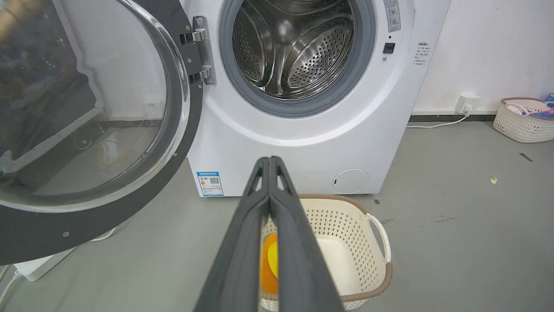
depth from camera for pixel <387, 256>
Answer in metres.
0.397 metres.
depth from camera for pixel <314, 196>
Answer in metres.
0.543 metres.
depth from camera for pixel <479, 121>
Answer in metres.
1.141 metres.
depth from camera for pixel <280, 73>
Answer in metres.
0.845 metres.
